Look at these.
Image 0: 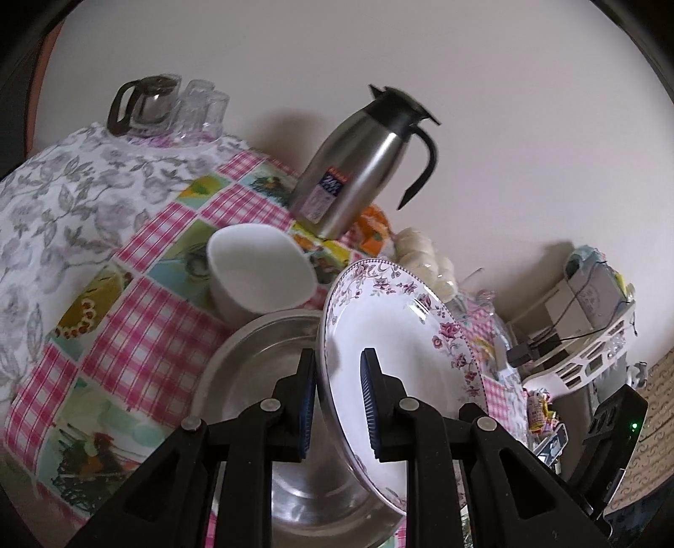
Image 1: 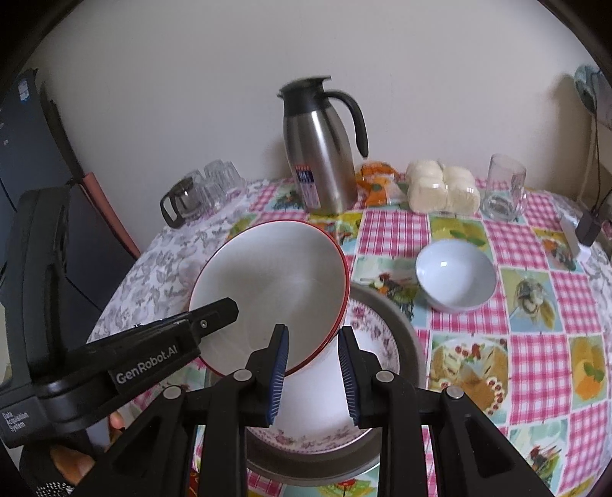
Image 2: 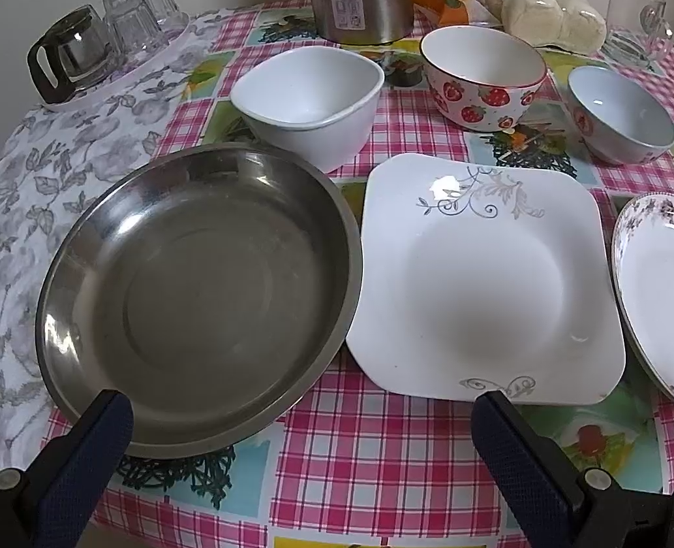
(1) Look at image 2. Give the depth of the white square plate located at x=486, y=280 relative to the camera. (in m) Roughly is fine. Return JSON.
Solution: {"value_m": 0.25}
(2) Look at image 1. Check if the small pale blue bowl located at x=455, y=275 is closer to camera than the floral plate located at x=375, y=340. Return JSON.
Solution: {"value": false}
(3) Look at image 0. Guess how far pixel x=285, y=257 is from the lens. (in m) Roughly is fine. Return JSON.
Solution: {"value_m": 0.30}
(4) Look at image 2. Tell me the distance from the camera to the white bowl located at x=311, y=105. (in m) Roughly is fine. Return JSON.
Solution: {"value_m": 0.35}
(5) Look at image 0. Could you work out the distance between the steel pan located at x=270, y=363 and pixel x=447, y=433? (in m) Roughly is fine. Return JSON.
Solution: {"value_m": 0.16}
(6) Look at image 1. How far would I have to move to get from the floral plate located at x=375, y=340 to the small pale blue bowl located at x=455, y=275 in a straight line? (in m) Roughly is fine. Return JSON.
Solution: {"value_m": 0.16}
